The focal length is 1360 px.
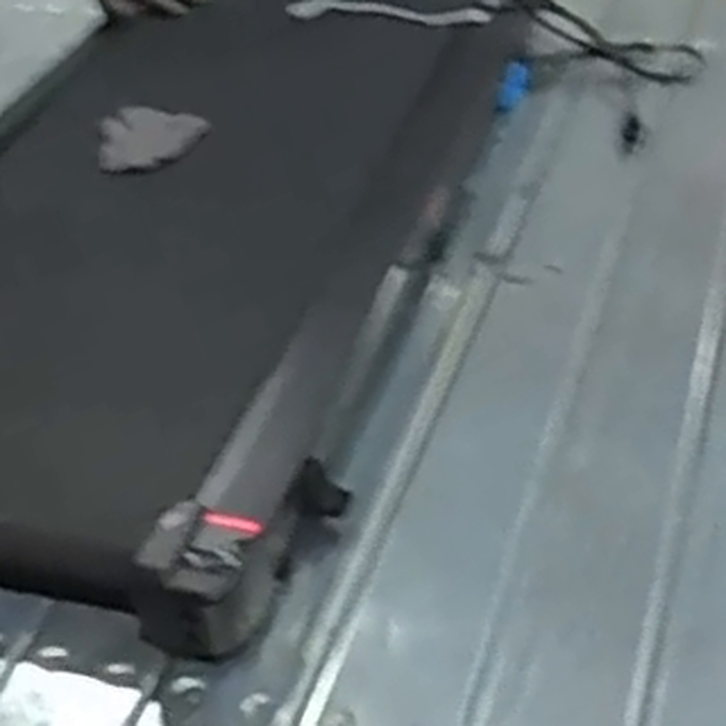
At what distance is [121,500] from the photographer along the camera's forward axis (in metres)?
1.097

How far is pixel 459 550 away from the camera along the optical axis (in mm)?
966

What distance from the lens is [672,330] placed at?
1180mm

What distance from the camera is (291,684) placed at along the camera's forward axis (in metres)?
0.869

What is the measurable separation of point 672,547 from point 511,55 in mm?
792

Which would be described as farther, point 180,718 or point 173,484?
point 173,484

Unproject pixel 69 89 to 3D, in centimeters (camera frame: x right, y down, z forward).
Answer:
(-31.3, -29.1, 144.3)

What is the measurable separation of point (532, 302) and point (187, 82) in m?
0.475

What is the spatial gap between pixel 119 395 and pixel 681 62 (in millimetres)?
837

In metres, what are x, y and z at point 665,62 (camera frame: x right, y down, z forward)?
(0.358, -0.356, 1.638)

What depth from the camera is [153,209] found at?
1292 millimetres

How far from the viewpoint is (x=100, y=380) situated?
3.874ft

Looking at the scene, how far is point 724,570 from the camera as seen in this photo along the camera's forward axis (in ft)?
3.065

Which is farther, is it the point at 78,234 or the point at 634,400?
the point at 78,234

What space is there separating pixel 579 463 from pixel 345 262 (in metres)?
0.310

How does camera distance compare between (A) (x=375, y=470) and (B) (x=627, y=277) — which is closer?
(A) (x=375, y=470)

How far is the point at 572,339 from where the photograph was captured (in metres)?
1.157

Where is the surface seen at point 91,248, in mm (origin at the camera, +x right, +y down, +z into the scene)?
(-252, -107, 1260)

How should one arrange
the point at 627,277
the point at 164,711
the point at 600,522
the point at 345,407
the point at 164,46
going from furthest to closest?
the point at 164,46 > the point at 627,277 > the point at 345,407 > the point at 600,522 > the point at 164,711

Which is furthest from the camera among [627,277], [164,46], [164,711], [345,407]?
[164,46]

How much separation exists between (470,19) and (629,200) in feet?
1.150

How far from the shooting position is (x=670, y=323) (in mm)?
1186

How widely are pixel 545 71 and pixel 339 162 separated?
38.6 centimetres
